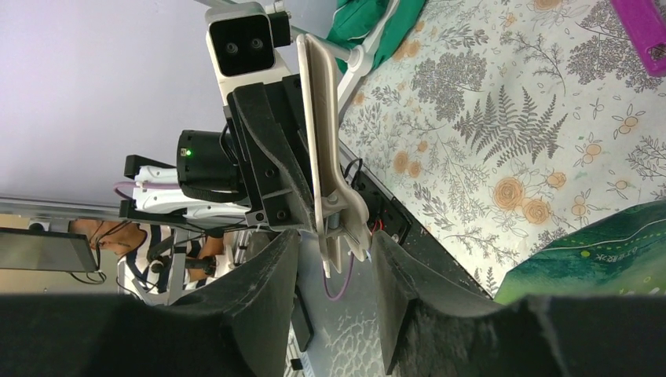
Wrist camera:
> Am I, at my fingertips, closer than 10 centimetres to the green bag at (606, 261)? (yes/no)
No.
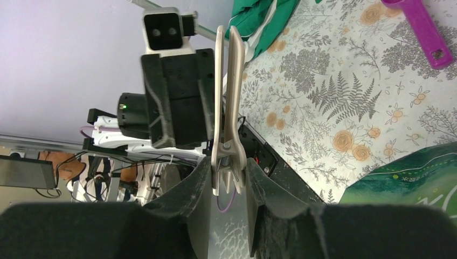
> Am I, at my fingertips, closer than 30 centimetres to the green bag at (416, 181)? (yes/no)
Yes.
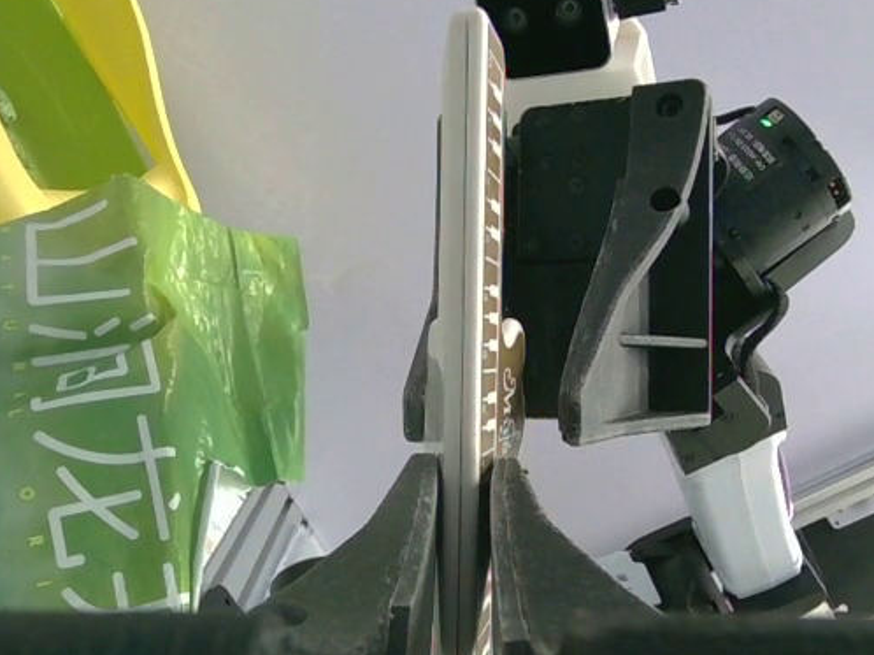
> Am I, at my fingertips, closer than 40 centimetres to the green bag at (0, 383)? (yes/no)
Yes.
